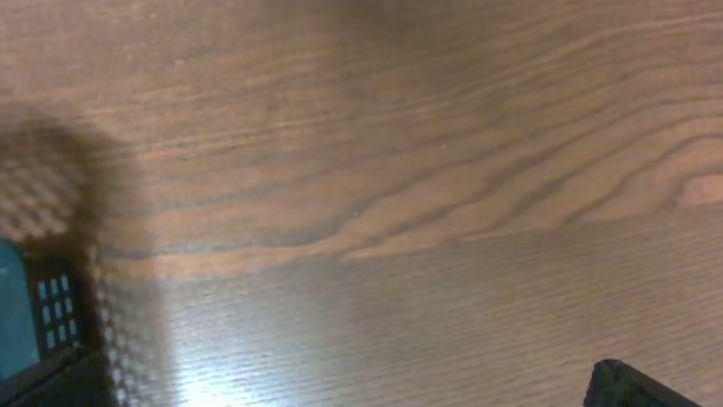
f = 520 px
(1) Straight-line distance, the spot at pixel column 185, row 277 to the spot at pixel column 52, row 262, in inches? Roughly is fine.
Solution: ~3 inches.
(2) Find the depth of the spot at pixel column 52, row 262. Report lengths in inches. Roughly is fine.
Solution: ~10 inches.
(3) What distance is the spot at pixel column 681, row 48 from the camera at, in inches? Roughly is fine.
Solution: ~14 inches.
(4) I want to know how far the spot at pixel column 586, row 184 is from the camera. Report lengths in inches. Roughly is fine.
Solution: ~13 inches.
(5) What distance is the spot at pixel column 266, row 45 from the camera at, in inches? Roughly is fine.
Solution: ~12 inches.
(6) What is the depth value of the spot at pixel column 185, row 277, in inches? Roughly is fine.
Solution: ~12 inches.
(7) Is the spot at pixel column 510, row 268 less than 30 inches out from the lens?
Solution: Yes.
(8) Estimate the real-world distance between the spot at pixel column 510, row 268 and the spot at pixel column 586, row 184. Report lengths in inches. Roughly is fine.
Solution: ~3 inches.
